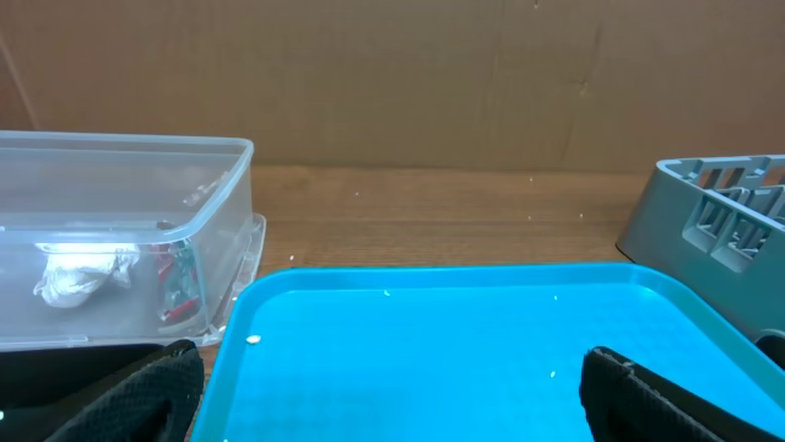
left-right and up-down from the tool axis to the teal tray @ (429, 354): right: 0.028 metres, down: 0.153 metres
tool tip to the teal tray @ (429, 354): 0.223 metres
